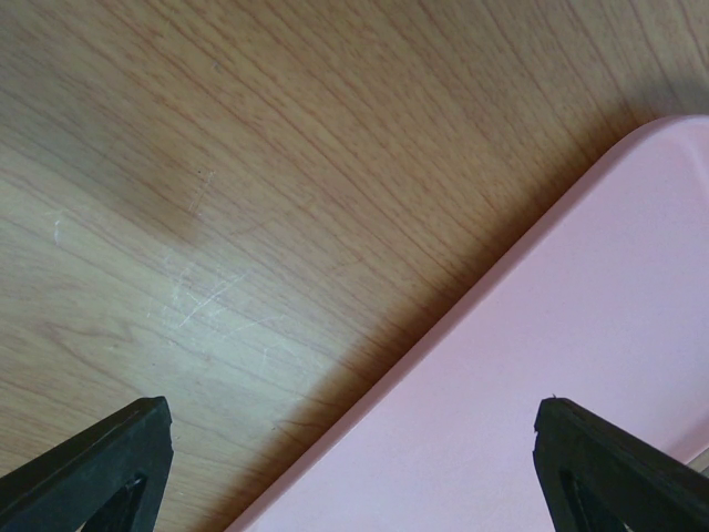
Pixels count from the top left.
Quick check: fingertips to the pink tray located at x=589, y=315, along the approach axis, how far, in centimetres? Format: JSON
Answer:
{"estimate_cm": 8.8}
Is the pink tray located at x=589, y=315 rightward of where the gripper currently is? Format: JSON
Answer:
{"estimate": true}
